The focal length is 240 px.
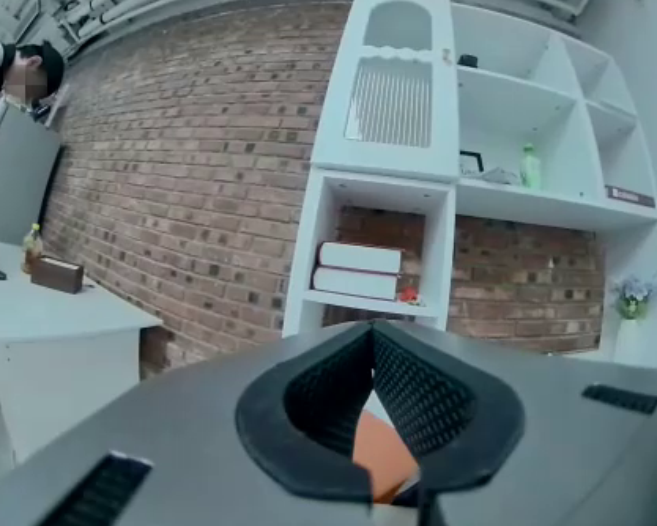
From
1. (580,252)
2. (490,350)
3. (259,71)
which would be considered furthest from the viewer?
(259,71)

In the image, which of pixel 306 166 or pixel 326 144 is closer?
pixel 326 144

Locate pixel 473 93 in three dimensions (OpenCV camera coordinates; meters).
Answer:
(0.392, -0.456, 0.463)

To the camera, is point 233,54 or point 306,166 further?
point 233,54

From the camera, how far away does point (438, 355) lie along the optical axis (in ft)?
0.26

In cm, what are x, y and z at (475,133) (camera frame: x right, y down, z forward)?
(47.7, -41.5, 60.3)

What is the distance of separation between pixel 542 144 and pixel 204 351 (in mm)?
1393

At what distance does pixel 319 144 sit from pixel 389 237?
39.2 cm

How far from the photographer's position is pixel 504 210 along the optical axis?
504 mm

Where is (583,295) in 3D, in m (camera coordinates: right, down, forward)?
(0.905, 0.177, 0.586)

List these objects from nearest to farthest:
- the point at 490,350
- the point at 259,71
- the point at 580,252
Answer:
the point at 490,350 → the point at 580,252 → the point at 259,71

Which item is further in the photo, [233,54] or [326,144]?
[233,54]

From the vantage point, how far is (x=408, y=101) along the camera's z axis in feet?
1.36

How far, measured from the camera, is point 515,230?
643 mm

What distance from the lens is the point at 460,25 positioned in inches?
17.63

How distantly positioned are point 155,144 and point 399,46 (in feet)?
3.75

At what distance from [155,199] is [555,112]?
1.53 m

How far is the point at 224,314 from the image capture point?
2.769ft

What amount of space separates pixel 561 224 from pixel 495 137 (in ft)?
1.19

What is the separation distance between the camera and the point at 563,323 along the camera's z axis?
1.986 feet

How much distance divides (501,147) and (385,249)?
0.58m

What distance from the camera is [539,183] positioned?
47.5cm

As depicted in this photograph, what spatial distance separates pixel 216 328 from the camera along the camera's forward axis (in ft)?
2.79
